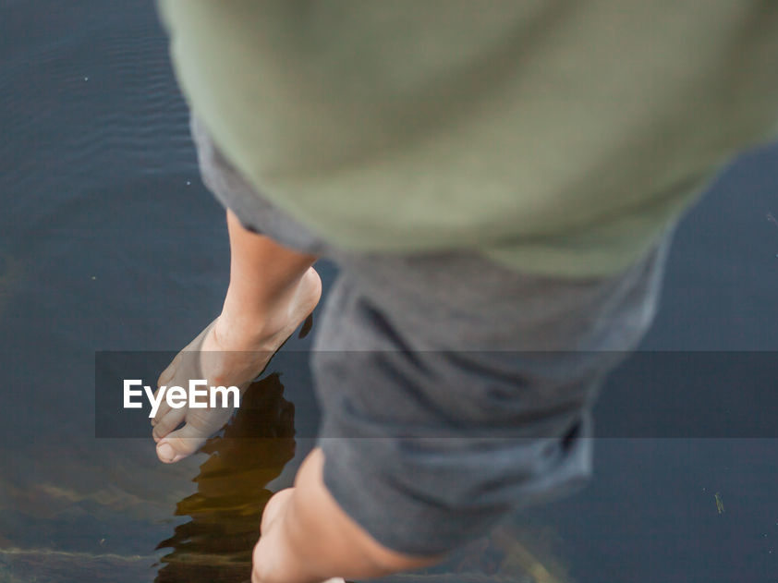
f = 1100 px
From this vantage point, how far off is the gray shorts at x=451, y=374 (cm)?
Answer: 62.7
